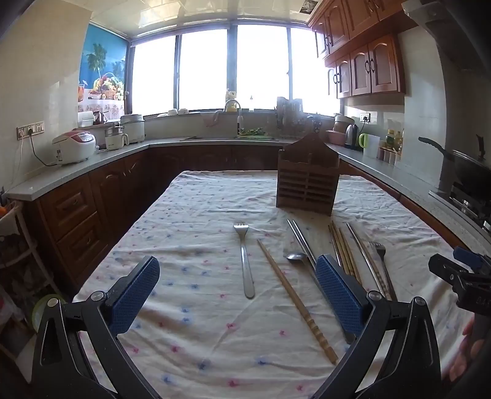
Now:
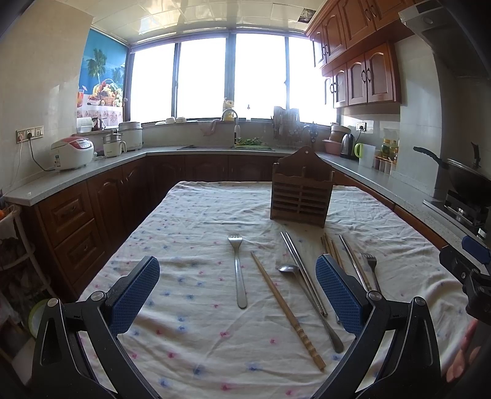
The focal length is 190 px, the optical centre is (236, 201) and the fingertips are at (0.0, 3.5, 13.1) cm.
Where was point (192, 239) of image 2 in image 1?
[197, 227]
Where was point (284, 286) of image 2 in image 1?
[293, 274]
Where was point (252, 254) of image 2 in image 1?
[259, 242]
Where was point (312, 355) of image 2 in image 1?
[324, 348]
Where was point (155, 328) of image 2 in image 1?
[158, 320]
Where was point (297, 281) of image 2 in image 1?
[306, 270]
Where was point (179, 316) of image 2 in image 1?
[183, 307]
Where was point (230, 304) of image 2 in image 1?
[237, 293]
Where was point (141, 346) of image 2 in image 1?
[143, 339]
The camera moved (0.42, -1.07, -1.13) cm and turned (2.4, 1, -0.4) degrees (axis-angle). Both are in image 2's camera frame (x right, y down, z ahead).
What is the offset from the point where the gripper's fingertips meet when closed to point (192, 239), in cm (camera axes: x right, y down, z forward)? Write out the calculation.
Same point in image 1: (197, 227)
Lens distortion: small
Corrected for the turn = (197, 227) rotated by (-2.4, -1, 0.4) degrees = (193, 235)
Parallax in y = 235 − 239 = -4 px, too small to triangulate
Estimated depth ≈ 37.4 cm
Right of the camera ≈ -8.8 cm
Down from the camera ≈ 7.7 cm
Offset = (right, down, depth) − fingertips = (-8.8, 7.7, 37.4) − (0.0, 3.5, 13.1) = (-8.8, 4.2, 24.3) cm
Between the fingers? no
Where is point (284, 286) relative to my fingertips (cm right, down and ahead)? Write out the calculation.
Same point in image 1: (293, 274)
Lens distortion: small
Corrected for the turn = (293, 274) rotated by (-2.4, -1, 0.4) degrees = (290, 283)
Parallax in x = 290 − 284 = 6 px, too small to triangulate
Estimated depth ≈ 25.9 cm
Right of the camera ≈ 7.3 cm
Down from the camera ≈ 12.8 cm
Offset = (right, down, depth) − fingertips = (7.3, 12.8, 25.9) − (0.0, 3.5, 13.1) = (7.3, 9.3, 12.8) cm
Between the fingers? no
